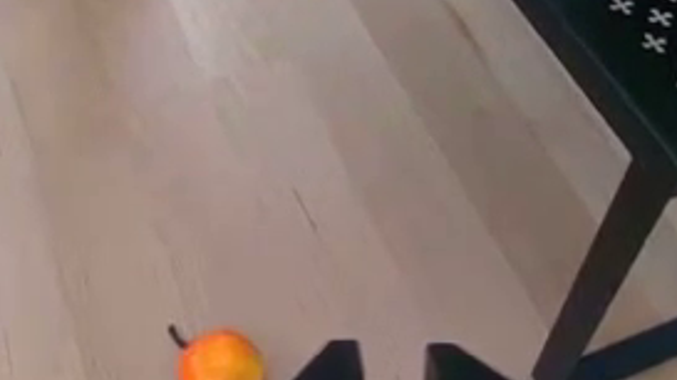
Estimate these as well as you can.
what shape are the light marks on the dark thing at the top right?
small crosses or x shapes
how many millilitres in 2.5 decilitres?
2.5 decilitres is 250 millilitres.
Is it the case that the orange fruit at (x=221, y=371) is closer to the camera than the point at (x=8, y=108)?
yep
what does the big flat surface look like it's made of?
light wood
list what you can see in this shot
An orange-red fruit with a dark stem, a pale wood surface, part of a black-framed piece of furniture, and two dark gripper tips.
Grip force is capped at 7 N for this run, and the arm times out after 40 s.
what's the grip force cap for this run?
The grip force is capped at 7 N.
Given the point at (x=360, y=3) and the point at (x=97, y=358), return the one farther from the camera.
the point at (x=360, y=3)
